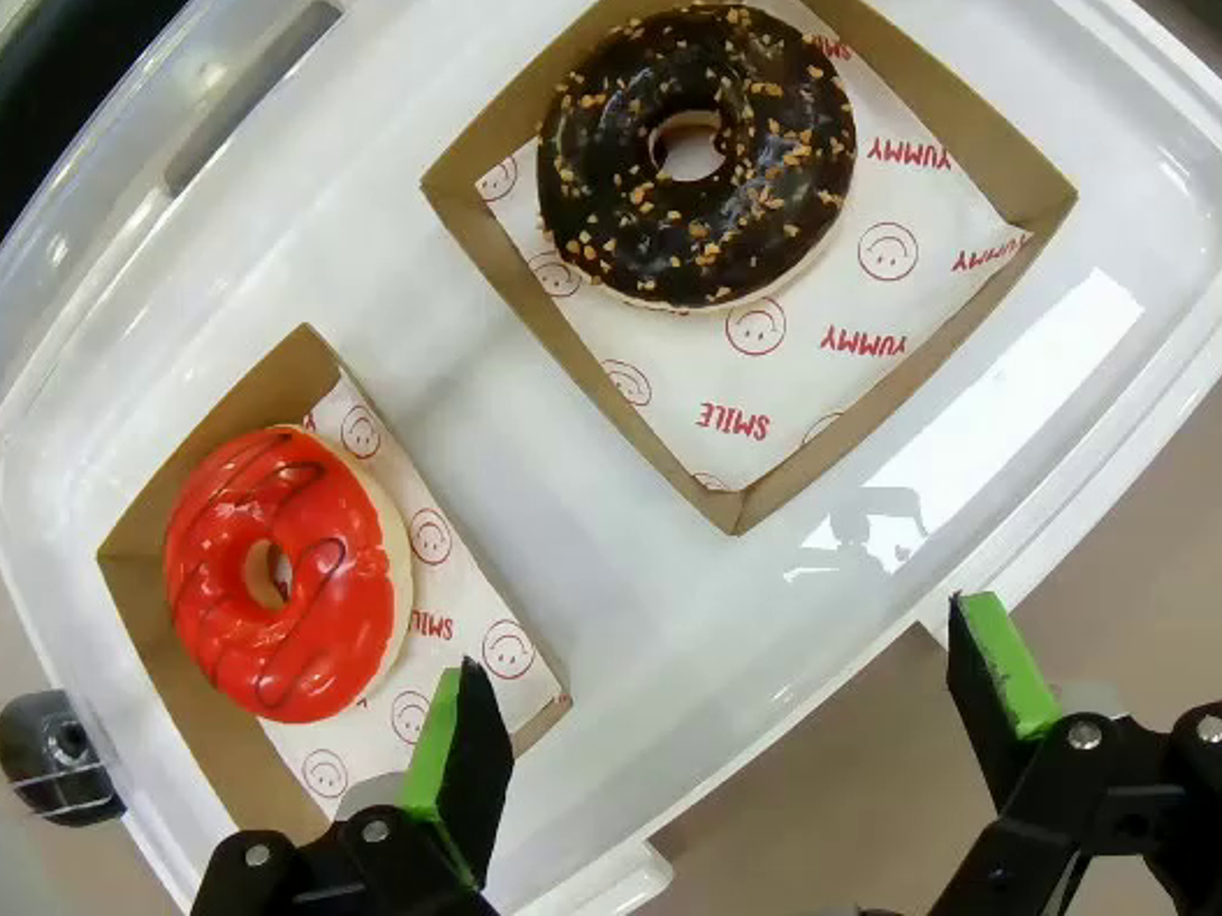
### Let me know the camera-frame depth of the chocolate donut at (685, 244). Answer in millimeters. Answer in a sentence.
The chocolate donut at (685, 244) has a depth from the camera of 220 millimeters.

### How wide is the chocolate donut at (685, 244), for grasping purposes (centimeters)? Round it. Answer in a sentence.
The chocolate donut at (685, 244) measures 9 centimeters across.

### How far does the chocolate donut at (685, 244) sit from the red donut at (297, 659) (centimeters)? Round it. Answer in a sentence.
A string stretched from the red donut at (297, 659) to the chocolate donut at (685, 244) would measure 17 centimeters.

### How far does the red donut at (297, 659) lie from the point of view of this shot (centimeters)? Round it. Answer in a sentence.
The red donut at (297, 659) has a depth from the camera of 24 centimeters.

